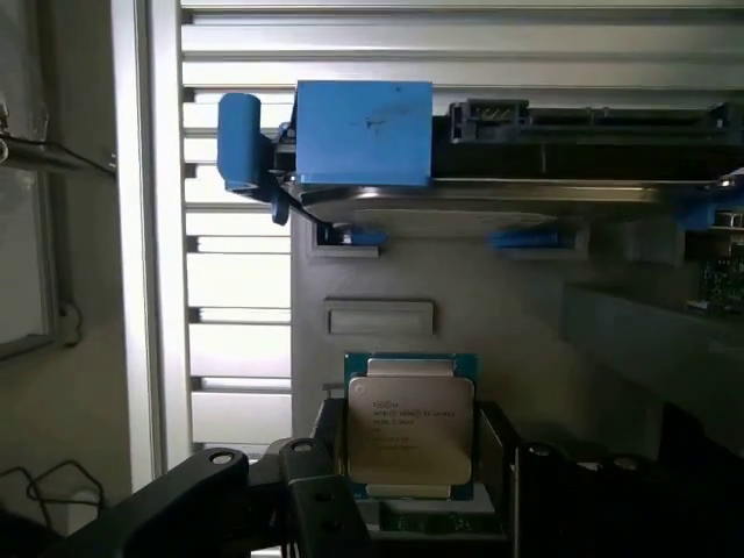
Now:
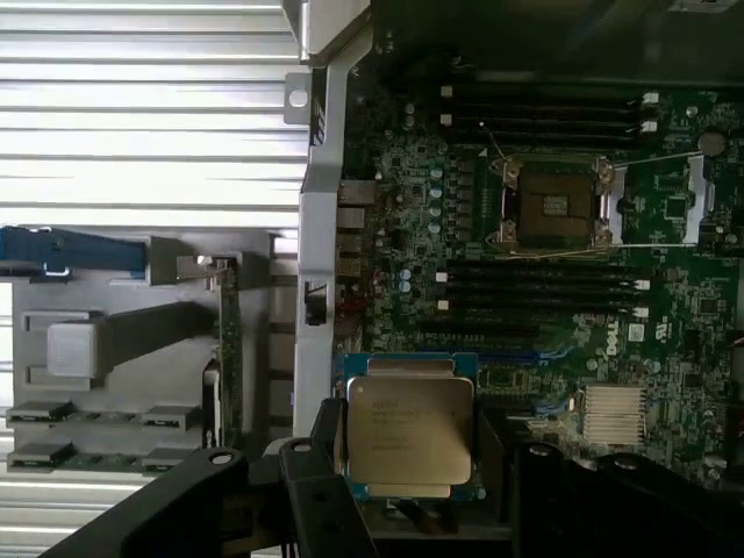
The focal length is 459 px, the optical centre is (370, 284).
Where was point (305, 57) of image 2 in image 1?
out of view
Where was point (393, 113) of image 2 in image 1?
out of view
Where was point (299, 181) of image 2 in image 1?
out of view
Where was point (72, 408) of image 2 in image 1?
hidden
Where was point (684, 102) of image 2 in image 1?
out of view
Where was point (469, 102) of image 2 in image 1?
out of view
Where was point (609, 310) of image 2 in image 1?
out of view
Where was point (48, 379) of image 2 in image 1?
hidden
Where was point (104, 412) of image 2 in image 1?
hidden
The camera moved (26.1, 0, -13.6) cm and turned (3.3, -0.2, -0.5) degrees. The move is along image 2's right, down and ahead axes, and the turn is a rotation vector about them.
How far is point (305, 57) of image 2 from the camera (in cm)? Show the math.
Same point in image 1: out of view, so can't triangulate
Depth ≈ 21.2 cm
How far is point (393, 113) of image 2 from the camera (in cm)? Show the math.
Same point in image 1: out of view, so can't triangulate
Depth ≈ 35.3 cm
